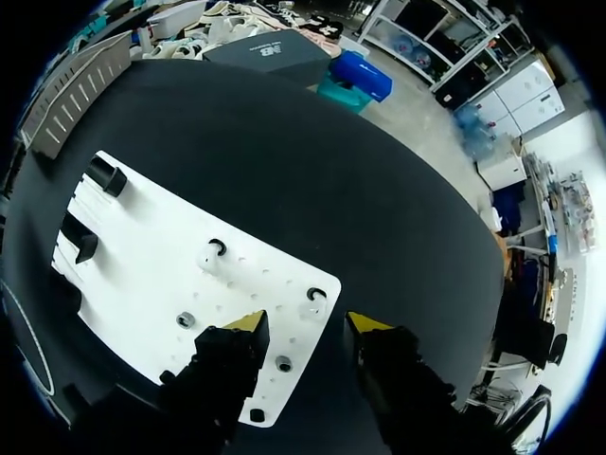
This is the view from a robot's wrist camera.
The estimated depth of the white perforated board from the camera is 12 cm.
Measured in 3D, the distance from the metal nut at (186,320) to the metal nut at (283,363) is 8 cm.
